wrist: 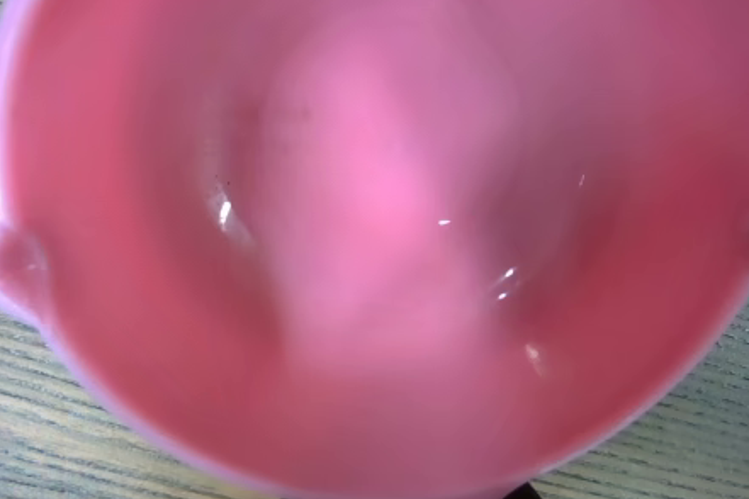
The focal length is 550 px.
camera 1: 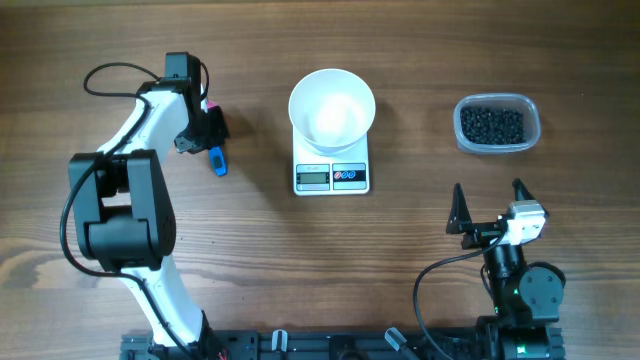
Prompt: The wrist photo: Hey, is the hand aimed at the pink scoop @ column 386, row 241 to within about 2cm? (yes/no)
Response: no

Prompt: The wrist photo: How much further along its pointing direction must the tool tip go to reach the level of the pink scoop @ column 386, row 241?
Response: 1.2cm

